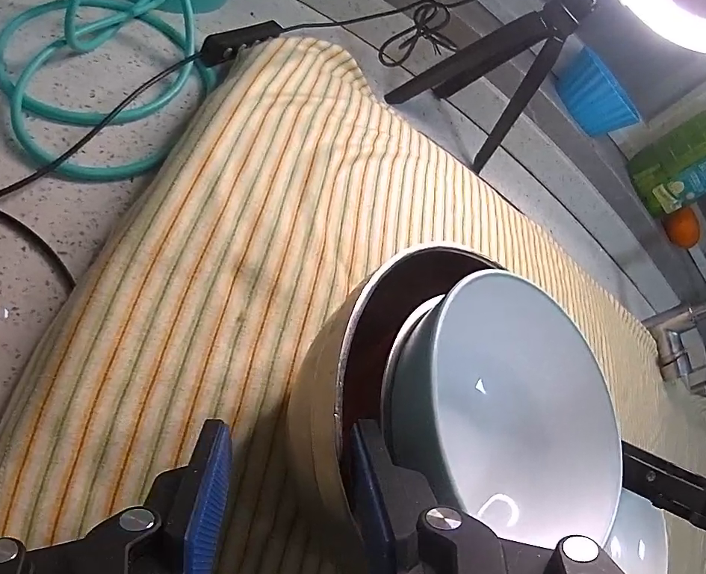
- Report the depth value at the striped yellow cloth at (227, 266).
- 19 centimeters
- Report the depth value at the black tripod at (491, 54).
- 34 centimeters
- Report the depth value at point (643, 473).
- 16 centimeters
- Report the depth value at point (46, 329).
- 16 centimeters
- Report the depth value at the metal bowl at (324, 371).
- 13 centimeters
- Report the depth value at point (314, 118).
- 27 centimeters
